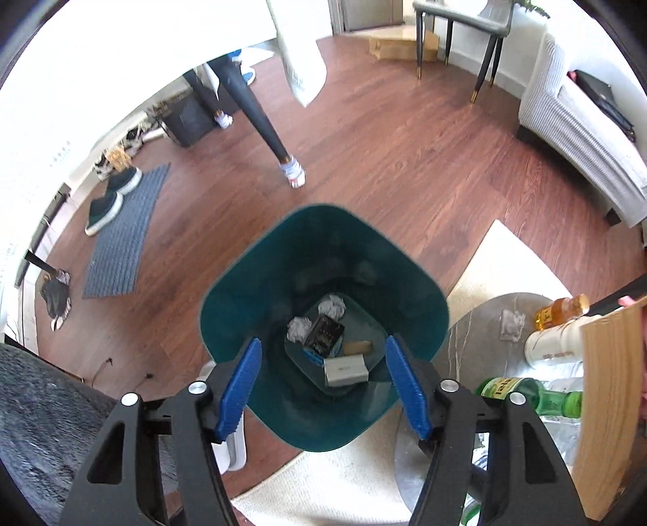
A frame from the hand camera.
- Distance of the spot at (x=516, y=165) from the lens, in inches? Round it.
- Maybe 24 in.
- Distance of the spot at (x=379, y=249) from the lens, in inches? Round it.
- Maybe 11 in.
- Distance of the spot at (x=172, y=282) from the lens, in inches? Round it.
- Maybe 24 in.
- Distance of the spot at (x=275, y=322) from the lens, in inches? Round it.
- Maybe 18 in.
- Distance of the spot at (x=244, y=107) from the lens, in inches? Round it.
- Maybe 16 in.
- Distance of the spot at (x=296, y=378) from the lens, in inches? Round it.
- Maybe 18 in.
